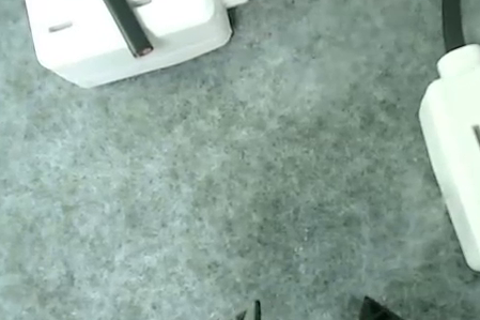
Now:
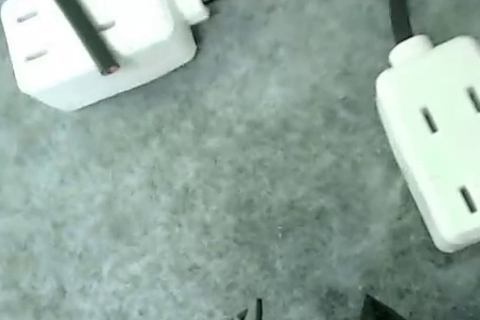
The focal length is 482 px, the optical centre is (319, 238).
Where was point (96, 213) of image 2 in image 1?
[111, 199]
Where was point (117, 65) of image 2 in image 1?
[150, 48]
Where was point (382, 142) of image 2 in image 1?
[419, 151]
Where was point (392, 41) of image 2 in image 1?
[441, 46]
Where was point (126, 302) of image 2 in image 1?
[139, 294]
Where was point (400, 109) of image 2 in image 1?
[449, 124]
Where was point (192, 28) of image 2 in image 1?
[229, 11]
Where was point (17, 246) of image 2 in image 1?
[23, 227]
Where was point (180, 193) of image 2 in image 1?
[203, 185]
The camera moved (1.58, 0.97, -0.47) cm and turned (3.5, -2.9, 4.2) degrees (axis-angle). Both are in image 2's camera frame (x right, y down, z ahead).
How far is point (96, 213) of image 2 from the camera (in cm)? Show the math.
In image 1: (111, 199)
Lens distortion: small
Corrected for the turn = (111, 199) rotated by (-3.5, 2.9, -4.2) degrees = (139, 243)
Parallax in x = 139 - 96 = 43 px
Pixels from centre = 139 - 319 = -180 px
Depth = (focal length · move right - pixels from centre · move ahead) / parallax = (482 · 1.58 - (-180) · (-0.47)) / 43 = (761.56 - 84.6) / 43 = 676.96 / 43 = 15.7 cm
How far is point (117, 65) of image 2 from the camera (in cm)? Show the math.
In image 1: (150, 48)
Lens distortion: small
Corrected for the turn = (150, 48) rotated by (-3.5, 2.9, -4.2) degrees = (168, 95)
Parallax in x = 168 - 117 = 51 px
Pixels from centre = 168 - 319 = -151 px
Depth = (focal length · move right - pixels from centre · move ahead) / parallax = (482 · 1.58 - (-151) · (-0.47)) / 51 = (761.56 - 70.97) / 51 = 690.59 / 51 = 13.5 cm
